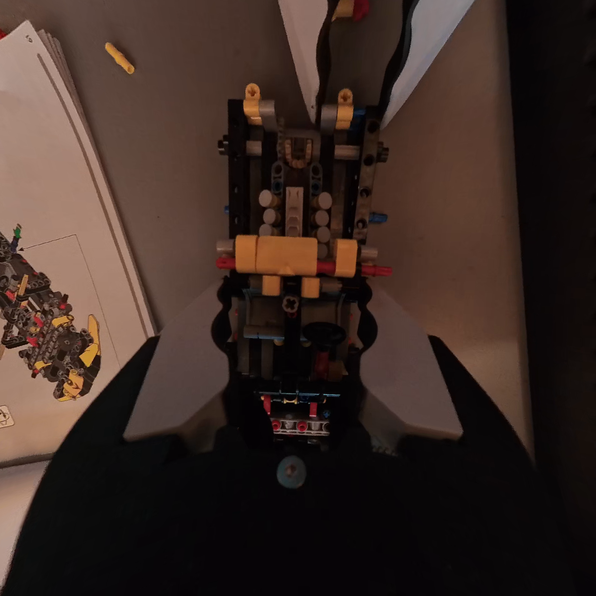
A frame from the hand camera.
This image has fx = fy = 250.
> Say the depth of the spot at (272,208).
From where the picture was taken, the spot at (272,208) is about 12.7 cm away.
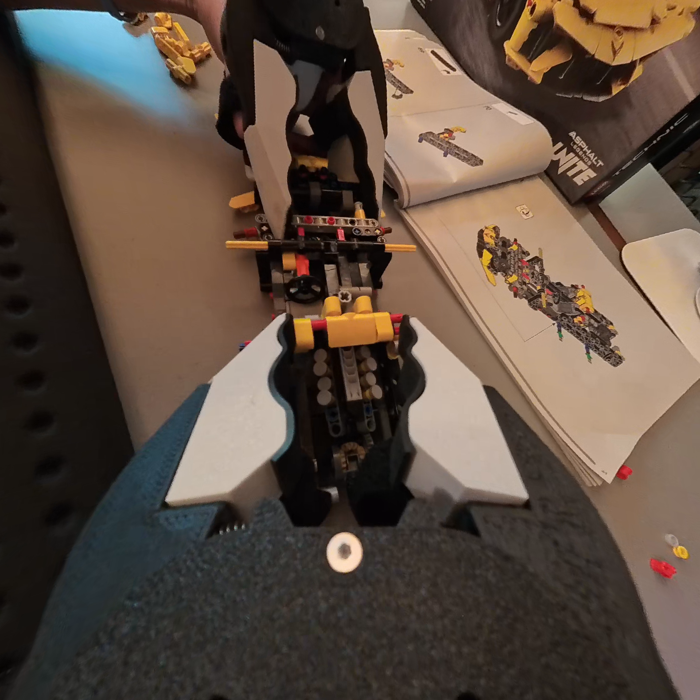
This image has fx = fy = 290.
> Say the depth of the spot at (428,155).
From where the picture was taken, the spot at (428,155) is about 28.0 cm away.
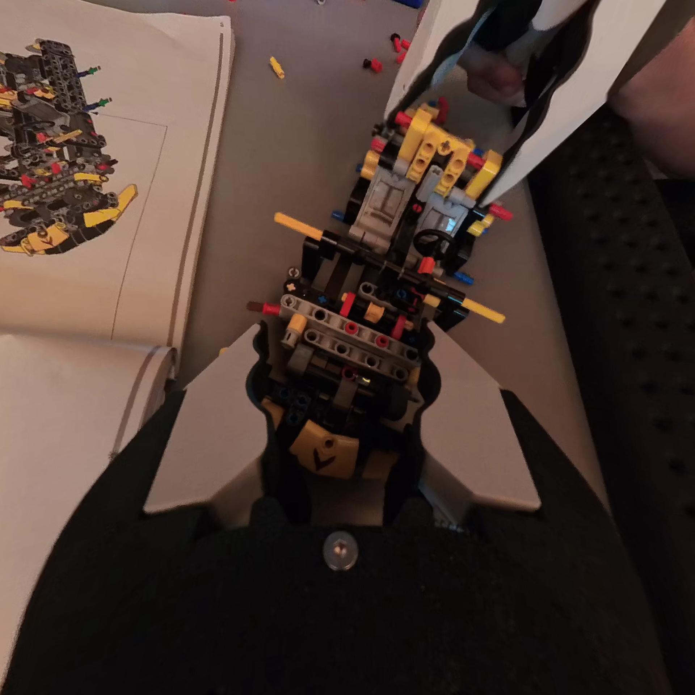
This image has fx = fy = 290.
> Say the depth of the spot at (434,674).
From where the picture was taken, the spot at (434,674) is about 3.8 cm away.
